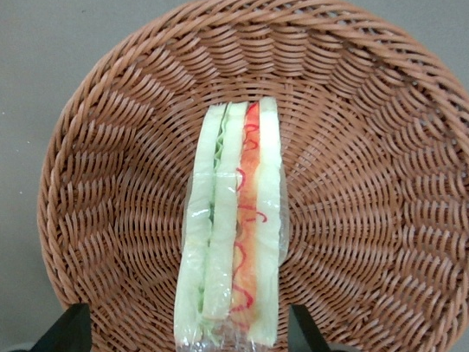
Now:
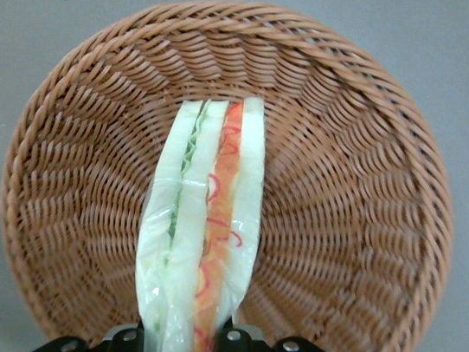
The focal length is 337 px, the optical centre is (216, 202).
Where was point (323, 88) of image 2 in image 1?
[354, 69]
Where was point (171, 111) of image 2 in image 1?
[200, 110]
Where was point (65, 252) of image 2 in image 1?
[103, 263]
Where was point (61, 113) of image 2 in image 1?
[94, 121]
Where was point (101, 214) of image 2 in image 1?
[136, 220]
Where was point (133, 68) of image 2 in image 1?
[163, 70]
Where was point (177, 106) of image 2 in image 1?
[206, 104]
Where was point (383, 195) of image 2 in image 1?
[422, 170]
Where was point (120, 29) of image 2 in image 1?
[152, 30]
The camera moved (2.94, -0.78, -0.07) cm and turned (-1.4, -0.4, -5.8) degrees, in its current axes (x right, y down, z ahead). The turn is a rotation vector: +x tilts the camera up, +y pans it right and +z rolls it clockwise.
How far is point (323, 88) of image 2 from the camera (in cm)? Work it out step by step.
Same point in image 1: (354, 69)
Lens distortion: small
Corrected for the turn = (354, 69) rotated by (1.4, 0.4, 5.8) degrees = (371, 74)
Parallax in x = 371 − 323 = 48 px
Pixels from centre = 371 − 216 = 155 px
Depth = (focal length × move right − pixels from centre × move ahead) / parallax = (337 × 2.94 − 155 × (-0.07)) / 48 = (990.78 − (-10.85)) / 48 = 1001.63 / 48 = 20.9 cm
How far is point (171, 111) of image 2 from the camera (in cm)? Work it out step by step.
Same point in image 1: (200, 110)
Lens distortion: small
Corrected for the turn = (200, 110) rotated by (1.4, 0.4, 5.8) degrees = (212, 100)
Parallax in x = 212 − 171 = 41 px
Pixels from centre = 212 − 216 = -4 px
Depth = (focal length × move right − pixels from centre × move ahead) / parallax = (337 × 2.94 − (-4) × (-0.07)) / 41 = (990.78 − 0.28) / 41 = 990.5 / 41 = 24.2 cm
